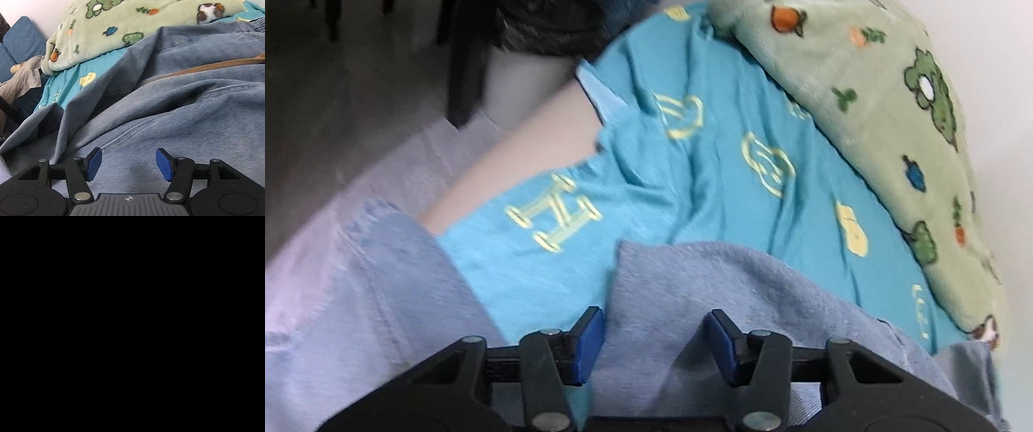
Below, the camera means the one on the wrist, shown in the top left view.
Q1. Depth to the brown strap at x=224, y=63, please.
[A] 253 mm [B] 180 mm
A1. B

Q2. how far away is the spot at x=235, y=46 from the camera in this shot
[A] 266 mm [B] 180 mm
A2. B

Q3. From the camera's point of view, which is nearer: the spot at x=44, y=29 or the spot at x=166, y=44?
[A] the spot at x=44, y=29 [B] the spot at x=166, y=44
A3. B

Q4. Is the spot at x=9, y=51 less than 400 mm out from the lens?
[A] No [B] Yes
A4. A

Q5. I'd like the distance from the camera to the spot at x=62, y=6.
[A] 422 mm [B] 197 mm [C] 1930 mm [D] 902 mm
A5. D

